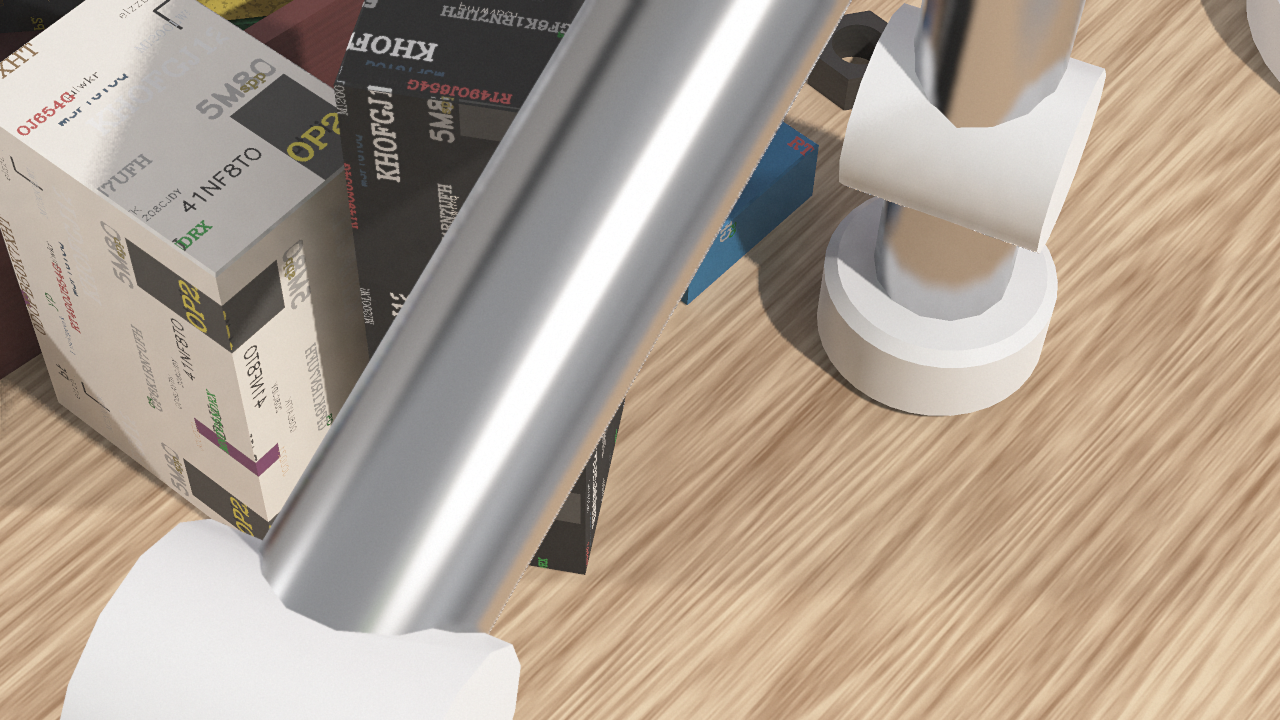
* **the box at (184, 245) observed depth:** 22.6in.
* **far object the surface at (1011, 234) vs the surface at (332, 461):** The surface at (1011, 234).
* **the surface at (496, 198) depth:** 16.0in.
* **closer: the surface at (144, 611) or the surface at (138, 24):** The surface at (144, 611).
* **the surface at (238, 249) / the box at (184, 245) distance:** 0.6in.
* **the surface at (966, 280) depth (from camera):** 27.3in.
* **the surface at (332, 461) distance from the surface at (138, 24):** 10.4in.
